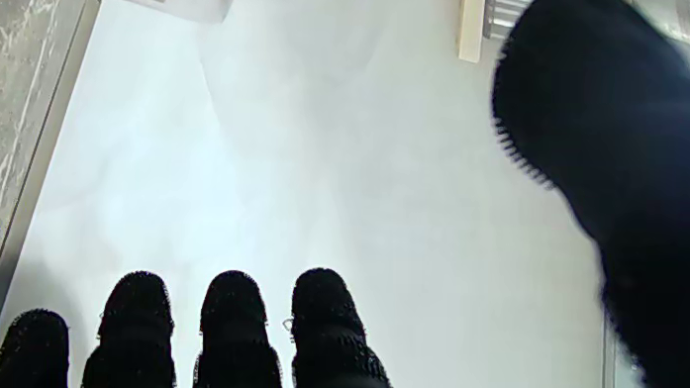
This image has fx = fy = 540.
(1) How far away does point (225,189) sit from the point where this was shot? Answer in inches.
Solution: 21.3 inches.
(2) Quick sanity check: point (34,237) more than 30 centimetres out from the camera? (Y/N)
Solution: Y.
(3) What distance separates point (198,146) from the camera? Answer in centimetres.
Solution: 53.9 centimetres.
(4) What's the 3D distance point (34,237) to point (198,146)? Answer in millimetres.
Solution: 180 millimetres.
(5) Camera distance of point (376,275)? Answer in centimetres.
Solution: 56.9 centimetres.
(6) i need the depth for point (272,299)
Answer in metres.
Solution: 0.537 metres.
